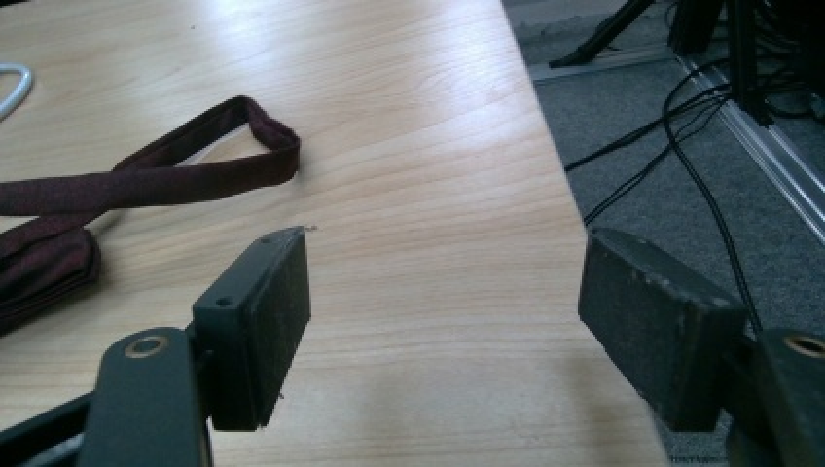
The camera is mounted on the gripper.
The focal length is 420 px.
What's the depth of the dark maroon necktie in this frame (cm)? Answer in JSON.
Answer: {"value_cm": 17.1}
